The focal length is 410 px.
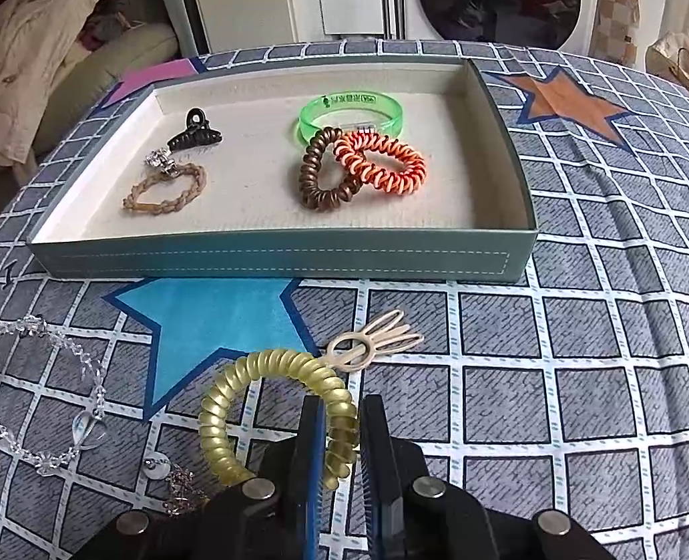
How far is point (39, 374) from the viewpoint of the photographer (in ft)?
0.61

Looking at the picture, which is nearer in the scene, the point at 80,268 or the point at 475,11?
the point at 80,268

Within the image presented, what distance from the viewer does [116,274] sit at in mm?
220

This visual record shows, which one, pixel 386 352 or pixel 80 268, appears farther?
pixel 80 268

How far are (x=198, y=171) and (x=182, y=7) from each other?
1.00m

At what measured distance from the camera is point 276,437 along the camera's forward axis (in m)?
0.16

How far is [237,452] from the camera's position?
15.6 cm

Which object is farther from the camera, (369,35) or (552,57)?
(369,35)

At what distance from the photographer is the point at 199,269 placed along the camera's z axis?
20.9cm

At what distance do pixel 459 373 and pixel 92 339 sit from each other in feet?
0.63

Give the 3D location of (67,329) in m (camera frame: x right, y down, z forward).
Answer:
(-0.165, 0.027, 0.203)

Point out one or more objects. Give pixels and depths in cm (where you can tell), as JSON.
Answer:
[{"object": "yellow spiral hair tie", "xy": [257, 385]}, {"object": "clear crystal bead chain", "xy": [43, 391]}, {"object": "beige hair clip", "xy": [374, 345], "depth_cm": 17.6}]

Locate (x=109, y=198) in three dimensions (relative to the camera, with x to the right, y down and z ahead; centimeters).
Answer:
(-18.1, -6.6, 27.7)

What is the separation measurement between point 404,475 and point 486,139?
237 mm

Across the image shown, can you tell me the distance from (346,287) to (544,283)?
4.04 inches

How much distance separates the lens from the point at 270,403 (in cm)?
16.9

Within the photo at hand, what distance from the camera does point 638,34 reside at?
912 mm

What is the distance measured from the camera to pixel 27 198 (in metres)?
0.31
